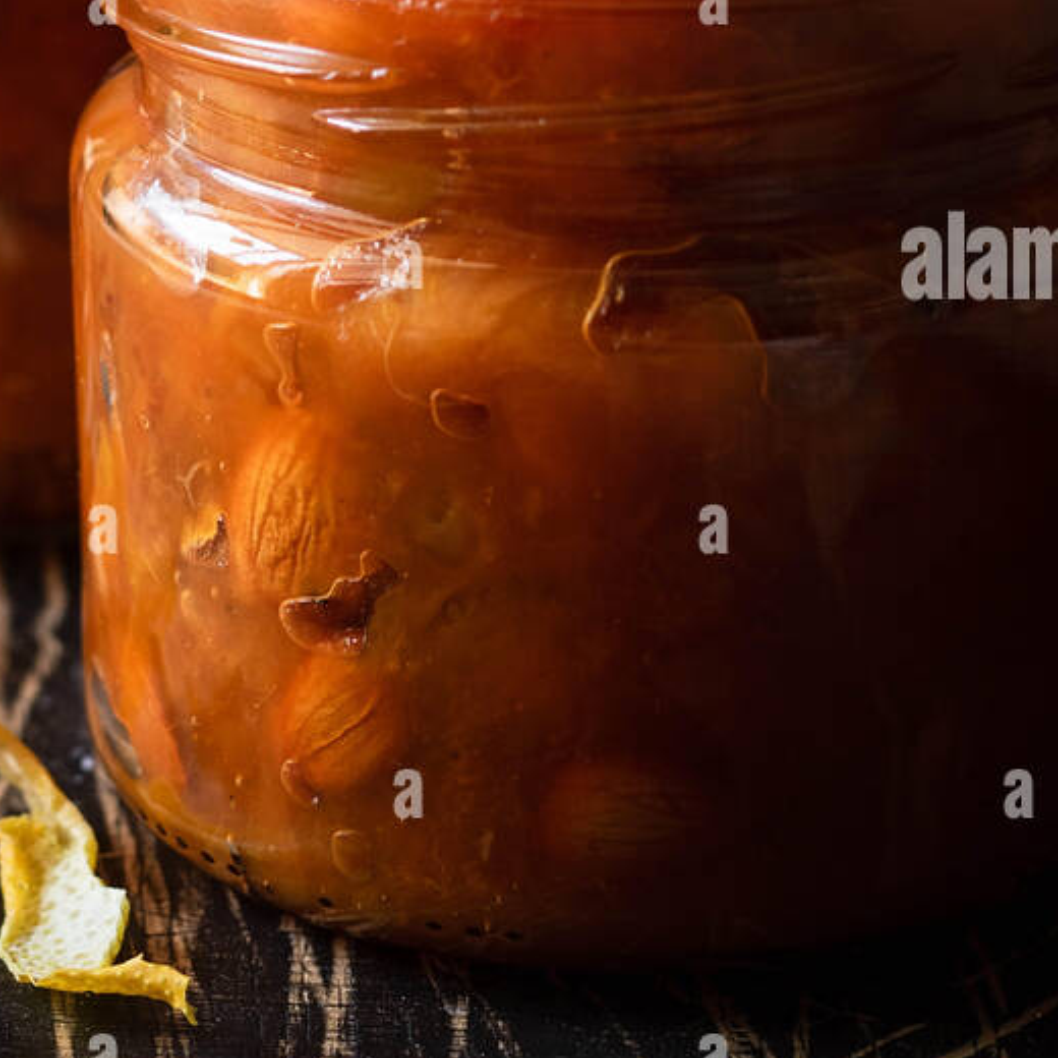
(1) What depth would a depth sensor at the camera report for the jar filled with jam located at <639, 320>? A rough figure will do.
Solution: Approximately 334mm.
